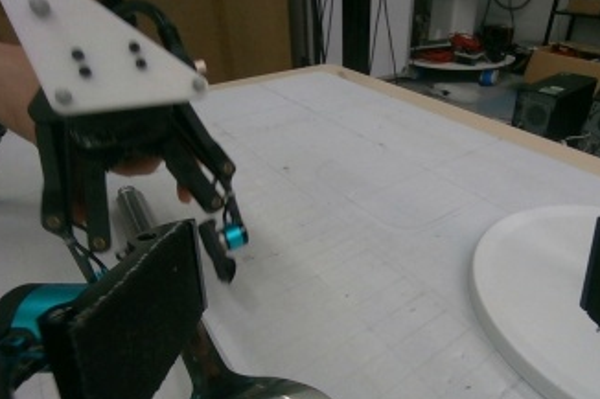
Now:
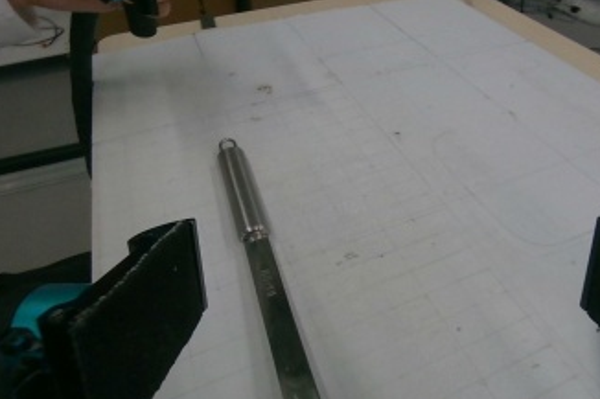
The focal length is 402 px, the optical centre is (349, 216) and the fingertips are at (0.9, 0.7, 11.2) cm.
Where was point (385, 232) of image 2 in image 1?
[278, 237]
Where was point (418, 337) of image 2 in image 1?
[312, 307]
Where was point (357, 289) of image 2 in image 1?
[256, 281]
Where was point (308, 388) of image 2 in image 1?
[211, 355]
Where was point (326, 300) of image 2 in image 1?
[227, 293]
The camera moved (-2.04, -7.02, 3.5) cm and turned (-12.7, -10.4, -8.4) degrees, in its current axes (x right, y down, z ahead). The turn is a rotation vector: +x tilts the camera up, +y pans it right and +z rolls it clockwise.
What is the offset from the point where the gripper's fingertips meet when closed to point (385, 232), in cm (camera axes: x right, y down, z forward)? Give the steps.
In image 1: (278, 237)
Lens distortion: small
Corrected for the turn = (278, 237) rotated by (12.7, 10.4, 8.4) degrees = (355, 142)
Shift in y = 142 - 232 = -90 px
Pixels from centre = 142 - 216 = -74 px
Depth = (focal length * move down - pixels from centre * move ahead) / shift = (402 * (-7.02) - (-74) * 3.5) / (-90) = (-2822.04 - (-259)) / (-90) = -2563.04 / (-90) = 28.5 cm
Right of the camera = (x - centre x) * depth / focal length = (385 - 349) * 28.5 / 402 = 2.6 cm
Down from the camera = (y - centre y) * depth / focal length = (232 - 216) * 28.5 / 402 = 1.1 cm
Offset = (right, down, depth) - fingertips = (2.6, 1.1, 28.5) - (0.9, 0.7, 11.2) = (1.7, 0.4, 17.3) cm
Would the fingertips close on that exact spot? no
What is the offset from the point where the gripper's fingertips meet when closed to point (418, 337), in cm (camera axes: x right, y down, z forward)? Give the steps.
In image 1: (312, 307)
Lens distortion: small
Corrected for the turn = (312, 307) rotated by (12.7, 10.4, 8.4) degrees = (379, 215)
Shift in y = 215 - 337 = -122 px
Pixels from centre = 215 - 216 = -1 px
Depth = (focal length * move down - pixels from centre * move ahead) / shift = (402 * (-7.02) - (-1) * 3.5) / (-122) = (-2822.04 - (-3.5)) / (-122) = -2818.54 / (-122) = 23.1 cm
Right of the camera = (x - centre x) * depth / focal length = (418 - 349) * 23.1 / 402 = 4.0 cm
Down from the camera = (y - centre y) * depth / focal length = (337 - 216) * 23.1 / 402 = 7.0 cm
Offset = (right, down, depth) - fingertips = (4.0, 7.0, 23.1) - (0.9, 0.7, 11.2) = (3.1, 6.3, 11.9) cm
Would the fingertips close on that exact spot? no
